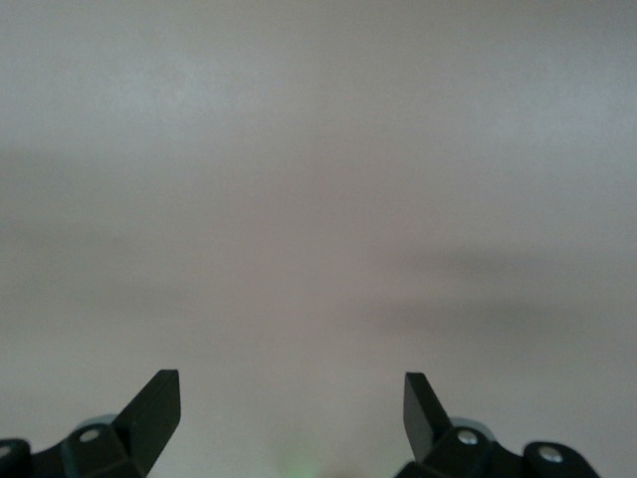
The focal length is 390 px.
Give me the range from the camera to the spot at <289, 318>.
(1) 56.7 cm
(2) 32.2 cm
1
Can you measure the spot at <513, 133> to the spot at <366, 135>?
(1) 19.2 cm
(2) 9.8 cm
1
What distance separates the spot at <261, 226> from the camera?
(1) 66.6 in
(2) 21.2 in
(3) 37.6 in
2
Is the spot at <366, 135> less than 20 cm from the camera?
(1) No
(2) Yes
1
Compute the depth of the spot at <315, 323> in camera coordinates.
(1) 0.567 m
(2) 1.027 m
1
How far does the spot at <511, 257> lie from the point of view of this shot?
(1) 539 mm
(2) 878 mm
1
